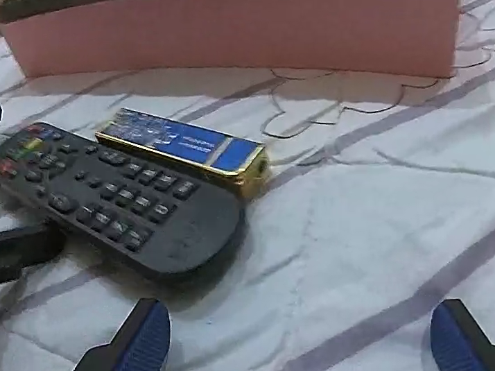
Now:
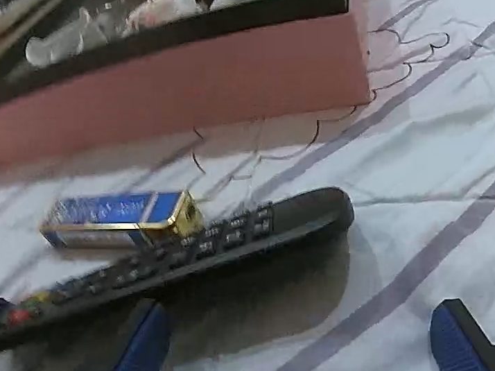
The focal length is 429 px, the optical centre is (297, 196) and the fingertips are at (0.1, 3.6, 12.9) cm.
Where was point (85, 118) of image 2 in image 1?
[153, 36]
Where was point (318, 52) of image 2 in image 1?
[411, 17]
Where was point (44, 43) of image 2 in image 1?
out of view
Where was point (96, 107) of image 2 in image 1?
[168, 27]
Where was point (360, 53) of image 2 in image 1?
[454, 28]
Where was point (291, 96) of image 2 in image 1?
[377, 55]
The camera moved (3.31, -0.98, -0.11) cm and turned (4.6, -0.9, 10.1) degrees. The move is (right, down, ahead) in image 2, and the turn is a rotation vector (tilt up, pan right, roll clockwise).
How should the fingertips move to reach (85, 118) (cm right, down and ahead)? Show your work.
Match in image 1: (153, 36)
Lens distortion: too large to triangulate
Depth: about 21.8 cm
Right of the camera: about -12.0 cm
Down from the camera: about -4.4 cm
From the fingertips = (right, down, depth) - fingertips = (-12.0, -4.4, 21.8) - (0.1, 3.6, 12.9) = (-12.1, -8.0, 8.9) cm
If I closed now, would that point be between the fingertips? no
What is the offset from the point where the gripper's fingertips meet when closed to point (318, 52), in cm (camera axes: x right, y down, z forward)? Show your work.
Match in image 1: (411, 17)
Lens distortion: too large to triangulate
Depth: about 17.8 cm
Right of the camera: about 0.9 cm
Down from the camera: about -6.2 cm
From the fingertips = (right, down, depth) - fingertips = (0.9, -6.2, 17.8) - (0.1, 3.6, 12.9) = (0.8, -9.8, 4.9) cm
If I closed now, would that point be between the fingertips? no
